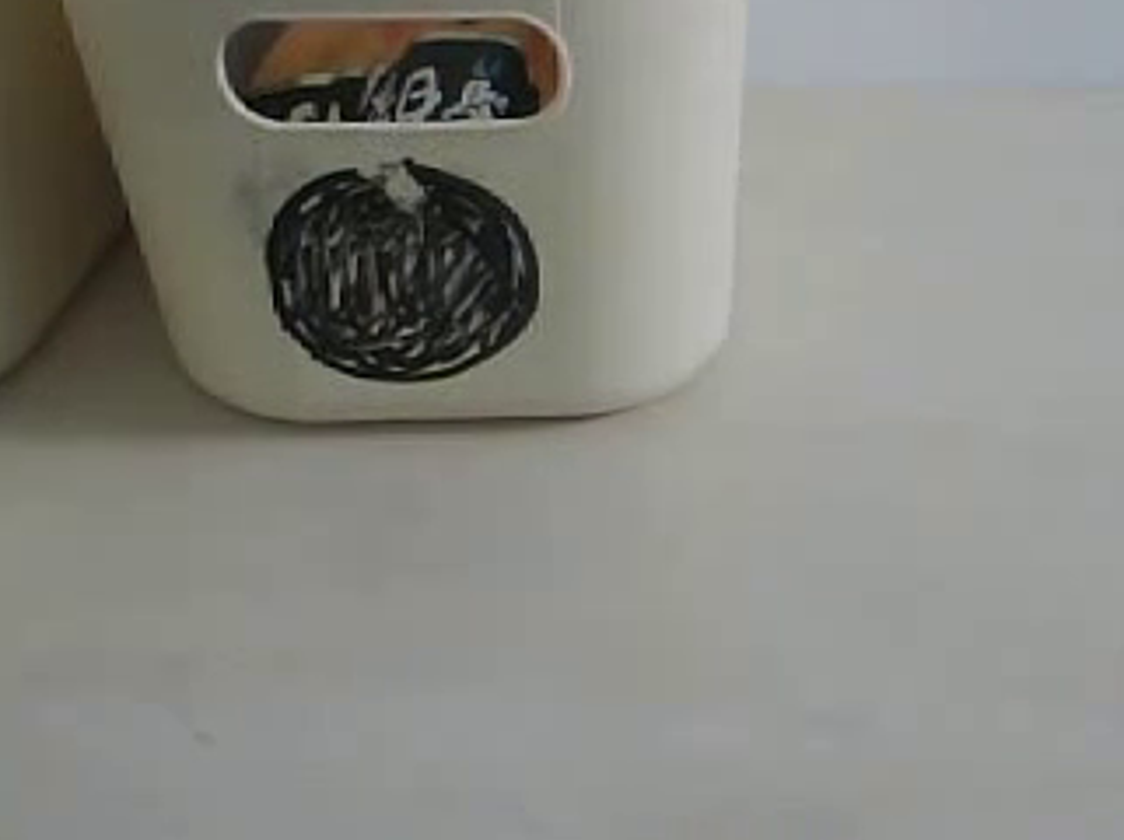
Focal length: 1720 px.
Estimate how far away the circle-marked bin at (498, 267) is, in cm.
41.7
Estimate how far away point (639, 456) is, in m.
0.466
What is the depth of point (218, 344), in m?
0.458
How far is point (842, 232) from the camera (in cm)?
57.4
